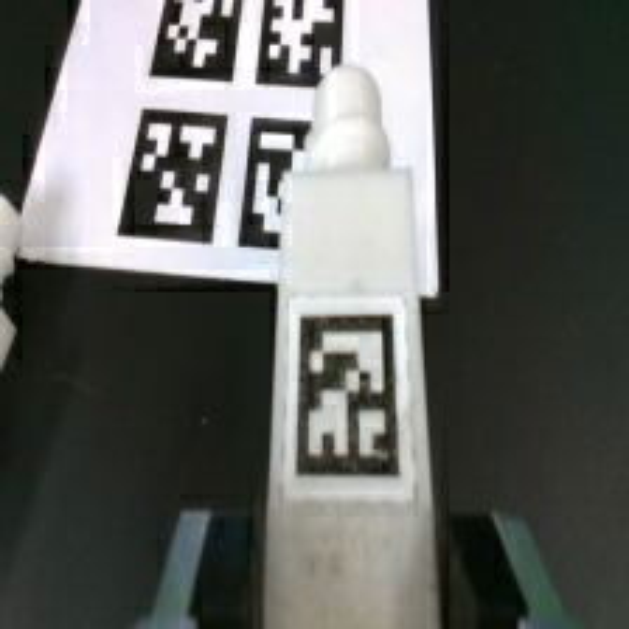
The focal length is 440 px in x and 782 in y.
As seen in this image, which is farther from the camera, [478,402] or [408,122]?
[408,122]

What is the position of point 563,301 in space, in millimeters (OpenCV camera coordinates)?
(113, -2, 207)

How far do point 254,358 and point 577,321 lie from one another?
14.8 centimetres

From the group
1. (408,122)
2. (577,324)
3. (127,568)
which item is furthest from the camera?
(408,122)

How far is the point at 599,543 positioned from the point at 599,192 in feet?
0.339

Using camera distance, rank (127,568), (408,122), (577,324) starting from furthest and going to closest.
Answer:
(408,122) → (577,324) → (127,568)

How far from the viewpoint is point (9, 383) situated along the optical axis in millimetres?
201

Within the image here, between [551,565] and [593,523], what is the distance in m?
0.021

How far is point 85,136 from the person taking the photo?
24.2 cm

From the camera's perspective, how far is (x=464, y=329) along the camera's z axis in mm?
203

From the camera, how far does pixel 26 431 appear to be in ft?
0.638

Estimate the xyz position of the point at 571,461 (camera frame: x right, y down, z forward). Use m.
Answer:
(0.104, 0.036, 0.184)

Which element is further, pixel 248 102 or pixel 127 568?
pixel 248 102

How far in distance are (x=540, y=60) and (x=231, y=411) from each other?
0.663 ft

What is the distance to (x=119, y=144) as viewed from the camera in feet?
0.787

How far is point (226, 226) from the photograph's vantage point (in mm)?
224

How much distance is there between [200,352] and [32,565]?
0.264ft

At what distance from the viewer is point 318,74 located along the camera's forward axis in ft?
0.825

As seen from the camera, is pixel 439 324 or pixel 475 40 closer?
pixel 439 324

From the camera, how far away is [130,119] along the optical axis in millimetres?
245

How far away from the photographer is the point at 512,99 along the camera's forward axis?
0.243 meters

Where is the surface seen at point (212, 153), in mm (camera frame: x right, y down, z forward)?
(-57, -47, 238)

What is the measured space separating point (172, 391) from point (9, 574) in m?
0.073
